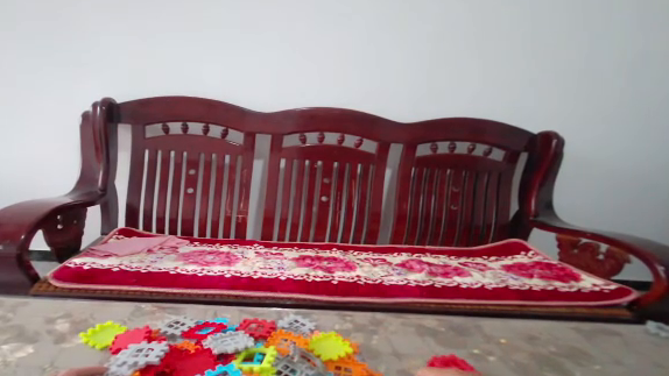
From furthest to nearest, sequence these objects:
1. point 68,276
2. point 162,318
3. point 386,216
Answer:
point 386,216 → point 68,276 → point 162,318

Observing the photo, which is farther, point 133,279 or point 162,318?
point 133,279

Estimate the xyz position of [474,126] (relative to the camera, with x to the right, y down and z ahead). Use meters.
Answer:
(0.501, -0.292, 1.543)

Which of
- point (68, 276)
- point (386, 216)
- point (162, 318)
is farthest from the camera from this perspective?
point (386, 216)

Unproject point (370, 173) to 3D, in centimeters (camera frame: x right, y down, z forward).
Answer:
(12.2, -6.5, 146.0)

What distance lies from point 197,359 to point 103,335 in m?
0.164

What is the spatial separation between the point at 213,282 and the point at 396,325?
46.2cm

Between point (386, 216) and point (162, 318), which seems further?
point (386, 216)

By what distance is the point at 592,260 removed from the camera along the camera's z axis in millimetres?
1327

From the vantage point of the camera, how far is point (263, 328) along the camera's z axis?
1.605 ft

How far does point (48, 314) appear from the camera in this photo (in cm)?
46.6

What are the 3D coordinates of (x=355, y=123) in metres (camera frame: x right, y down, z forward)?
(0.058, -0.302, 1.409)

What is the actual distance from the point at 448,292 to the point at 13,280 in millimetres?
1091

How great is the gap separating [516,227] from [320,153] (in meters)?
0.865

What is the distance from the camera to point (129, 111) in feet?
4.022

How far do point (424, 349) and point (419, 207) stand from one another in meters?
0.990

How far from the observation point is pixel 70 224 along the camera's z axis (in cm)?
99.7

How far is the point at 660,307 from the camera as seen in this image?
3.667 ft

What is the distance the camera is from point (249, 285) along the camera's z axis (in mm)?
851

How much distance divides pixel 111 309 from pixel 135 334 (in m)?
0.114

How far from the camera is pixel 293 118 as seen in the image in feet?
4.430

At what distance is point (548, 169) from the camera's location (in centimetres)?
153.9

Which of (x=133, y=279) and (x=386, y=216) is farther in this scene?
(x=386, y=216)
